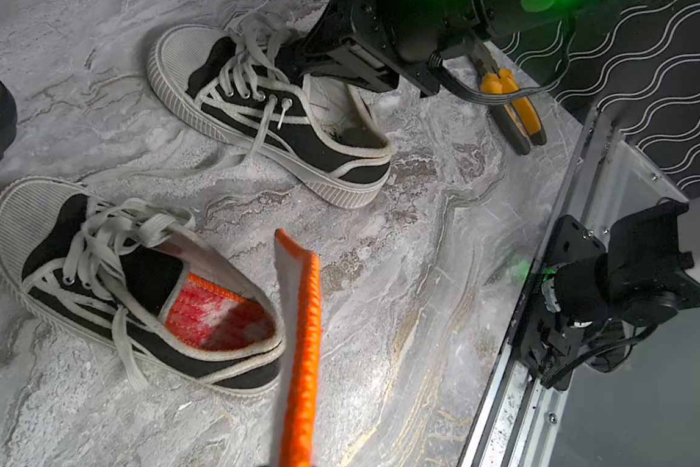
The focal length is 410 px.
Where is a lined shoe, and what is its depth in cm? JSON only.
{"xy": [121, 294], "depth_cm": 28.0}
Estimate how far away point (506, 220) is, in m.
0.486
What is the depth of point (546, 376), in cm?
42.7
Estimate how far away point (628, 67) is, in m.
0.541
